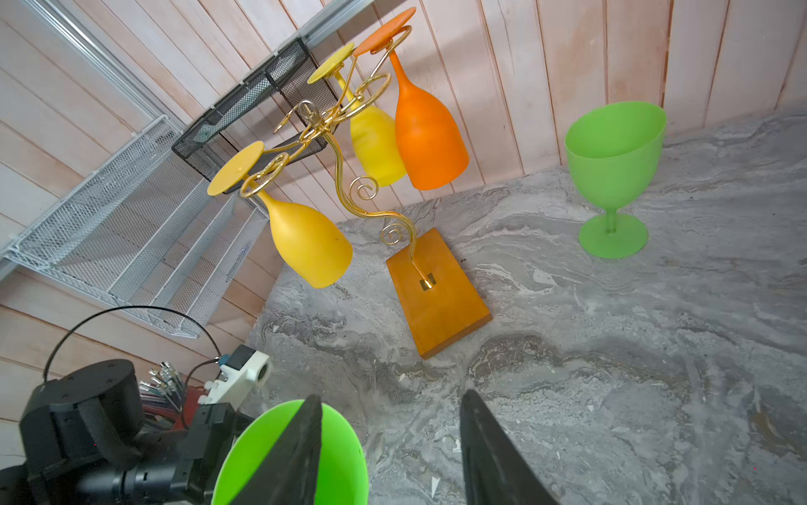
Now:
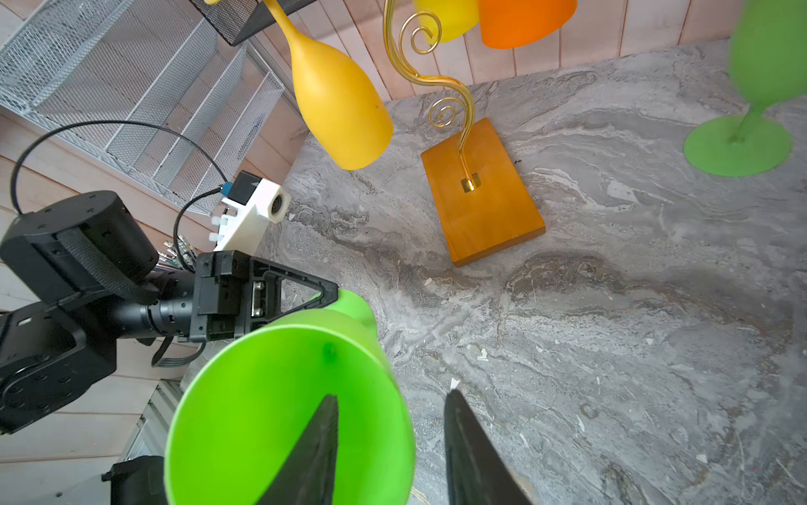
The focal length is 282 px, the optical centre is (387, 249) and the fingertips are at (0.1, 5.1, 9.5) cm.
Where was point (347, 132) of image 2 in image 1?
[315, 261]
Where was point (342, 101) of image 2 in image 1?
[309, 240]
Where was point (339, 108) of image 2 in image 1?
[307, 245]
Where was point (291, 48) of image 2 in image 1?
[269, 209]
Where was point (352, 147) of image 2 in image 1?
[319, 272]
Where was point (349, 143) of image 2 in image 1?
[317, 269]
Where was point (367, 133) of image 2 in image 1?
[330, 260]
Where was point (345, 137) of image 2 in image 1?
[313, 265]
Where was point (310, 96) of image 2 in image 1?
[284, 239]
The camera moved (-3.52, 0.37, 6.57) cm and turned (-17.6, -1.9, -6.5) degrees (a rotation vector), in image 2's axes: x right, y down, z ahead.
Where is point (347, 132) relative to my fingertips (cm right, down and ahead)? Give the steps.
In image 1: (315, 261)
Lens distortion: small, but non-square pixels can throw off triangulation
Depth: about 27.9 cm
Right of the camera: about -3.9 cm
Down from the camera: about -10.8 cm
From the fingertips = (right, down, depth) - fingertips = (-3.9, -10.8, 27.9) - (0.1, 5.1, 9.5) = (-4.0, -15.9, 18.4) cm
If I closed now, would that point be between the fingertips? no
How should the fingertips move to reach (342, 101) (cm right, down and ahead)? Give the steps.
In image 1: (309, 240)
Lens distortion: small, but non-square pixels can throw off triangulation
Depth: about 26.0 cm
Right of the camera: about -4.1 cm
Down from the camera: about -12.7 cm
From the fingertips = (right, down, depth) - fingertips = (-4.1, -12.7, 26.0) - (0.1, 5.1, 9.5) = (-4.2, -17.8, 16.5) cm
If I closed now, would that point be between the fingertips? no
